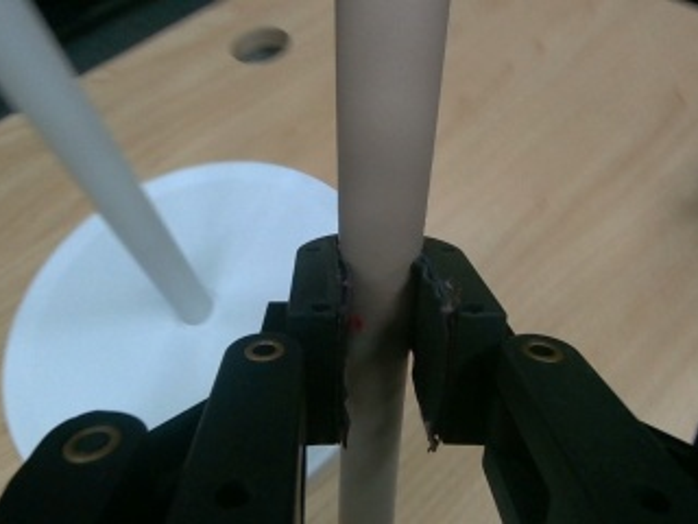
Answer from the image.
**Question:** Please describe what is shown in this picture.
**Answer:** A black two-fingered gripper holds a pale cylindrical rod above a light wood-grain surface, beside a round white disc with another pale rod standing on it.

**Question:** Which lies at the greater depth: the spot at column 655, row 143 or the spot at column 478, row 481?
**Answer:** The spot at column 655, row 143, I'd say.

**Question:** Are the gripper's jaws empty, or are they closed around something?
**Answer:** Closed around something

**Question:** Nearer to camera: the spot at column 524, row 140, or the shaft @ column 387, row 197?
**Answer:** The shaft @ column 387, row 197 is nearer the lens.

